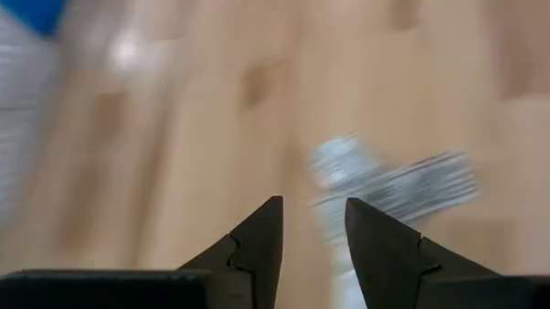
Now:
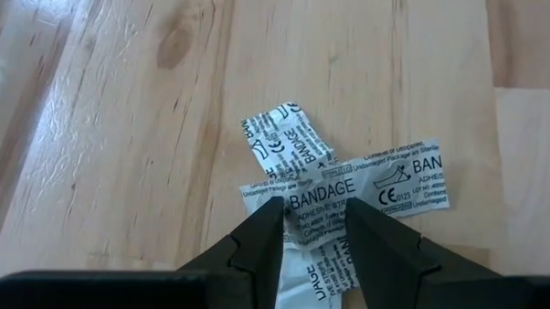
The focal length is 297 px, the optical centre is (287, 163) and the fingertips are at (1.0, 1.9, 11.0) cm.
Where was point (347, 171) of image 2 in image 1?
[389, 179]
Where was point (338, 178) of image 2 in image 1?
[383, 186]
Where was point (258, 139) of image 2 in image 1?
[323, 162]
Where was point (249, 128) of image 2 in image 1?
[317, 154]
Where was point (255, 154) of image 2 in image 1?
[321, 174]
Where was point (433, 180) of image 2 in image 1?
[458, 179]
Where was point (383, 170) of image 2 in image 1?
[418, 176]
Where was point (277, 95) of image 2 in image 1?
[338, 125]
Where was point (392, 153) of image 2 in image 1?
[427, 160]
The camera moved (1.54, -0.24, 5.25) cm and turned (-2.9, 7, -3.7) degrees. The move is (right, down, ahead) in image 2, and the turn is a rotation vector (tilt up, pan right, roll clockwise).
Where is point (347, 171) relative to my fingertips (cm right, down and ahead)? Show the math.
In image 1: (389, 179)
Lens distortion: small
Corrected for the turn = (389, 179) rotated by (2.9, -7, 3.7) degrees = (349, 169)
Parallax in x = 349 - 347 = 2 px, too small to triangulate
Depth: about 11.0 cm
Right of the camera = (x - centre x) * depth / focal length = (347 - 287) * 11.0 / 297 = 2.2 cm
Down from the camera = (y - centre y) * depth / focal length = (171 - 163) * 11.0 / 297 = 0.3 cm
Offset = (right, down, depth) - fingertips = (2.2, 0.3, 11.0) - (1.0, 1.9, 11.0) = (1.2, -1.6, 0.0) cm
Would the fingertips close on that exact spot? maybe
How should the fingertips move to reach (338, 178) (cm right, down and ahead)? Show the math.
In image 1: (383, 186)
Lens distortion: small, but the shift is too small to rely on once the turn is undone
Depth: about 11.0 cm
Right of the camera = (x - centre x) * depth / focal length = (338 - 287) * 11.0 / 297 = 1.9 cm
Down from the camera = (y - centre y) * depth / focal length = (178 - 163) * 11.0 / 297 = 0.6 cm
Offset = (right, down, depth) - fingertips = (1.9, 0.6, 11.0) - (1.0, 1.9, 11.0) = (0.9, -1.3, 0.0) cm
Would the fingertips close on that exact spot? maybe
